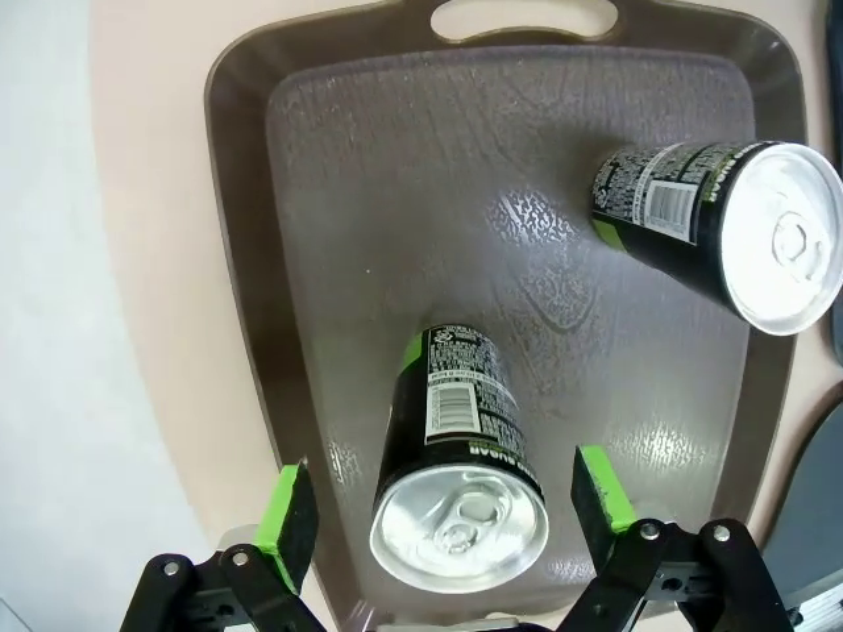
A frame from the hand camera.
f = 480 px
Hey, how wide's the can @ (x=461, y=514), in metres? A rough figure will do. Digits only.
0.04

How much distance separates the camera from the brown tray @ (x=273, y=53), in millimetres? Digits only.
180

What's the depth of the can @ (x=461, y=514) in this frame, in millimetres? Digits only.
127

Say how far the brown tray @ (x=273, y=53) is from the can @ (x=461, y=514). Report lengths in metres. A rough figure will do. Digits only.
0.20

